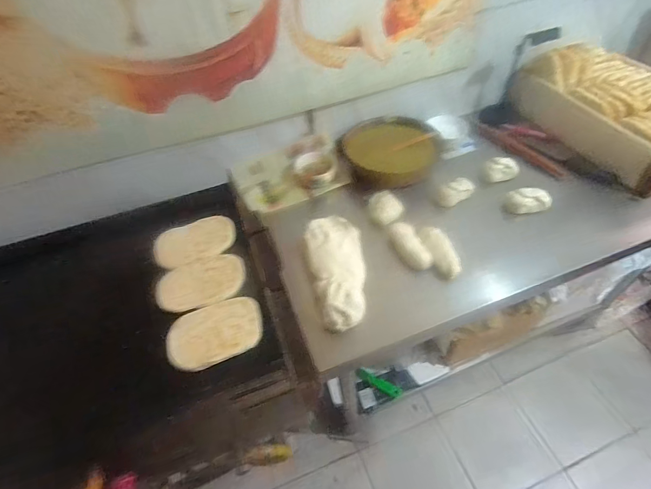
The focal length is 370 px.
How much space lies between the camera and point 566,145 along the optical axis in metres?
1.032

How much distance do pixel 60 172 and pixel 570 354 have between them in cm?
193.3

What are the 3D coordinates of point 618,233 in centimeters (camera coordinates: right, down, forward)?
(76.2, -2.9, 97.1)

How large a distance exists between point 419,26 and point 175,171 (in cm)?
73.5

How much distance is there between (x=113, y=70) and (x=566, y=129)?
114.4 cm

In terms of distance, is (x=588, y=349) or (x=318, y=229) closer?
(x=318, y=229)

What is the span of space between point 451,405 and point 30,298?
55.49 inches

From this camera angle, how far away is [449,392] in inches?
56.86

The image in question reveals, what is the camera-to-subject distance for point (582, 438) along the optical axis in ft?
4.451

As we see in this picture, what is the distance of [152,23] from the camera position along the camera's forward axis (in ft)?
2.322

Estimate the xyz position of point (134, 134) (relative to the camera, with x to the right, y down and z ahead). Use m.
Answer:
(-0.450, -0.259, 0.879)

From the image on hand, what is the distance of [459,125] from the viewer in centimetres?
109.5

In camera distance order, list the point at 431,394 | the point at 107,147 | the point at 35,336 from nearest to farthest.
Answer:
the point at 107,147
the point at 35,336
the point at 431,394

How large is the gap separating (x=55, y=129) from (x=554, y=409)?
1.808 m

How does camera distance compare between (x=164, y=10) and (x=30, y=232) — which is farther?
(x=30, y=232)

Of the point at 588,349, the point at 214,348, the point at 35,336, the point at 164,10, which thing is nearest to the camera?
the point at 214,348

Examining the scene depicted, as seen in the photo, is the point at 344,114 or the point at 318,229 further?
the point at 344,114

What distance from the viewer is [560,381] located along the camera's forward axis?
1.503 metres

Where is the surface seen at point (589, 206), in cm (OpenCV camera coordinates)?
(70.0, -10.0, 99.3)

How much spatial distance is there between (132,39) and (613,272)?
136.9 cm

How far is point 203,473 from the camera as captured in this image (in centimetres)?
128.0

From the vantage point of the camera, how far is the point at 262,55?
2.755 ft

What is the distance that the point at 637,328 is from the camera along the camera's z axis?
5.266 feet
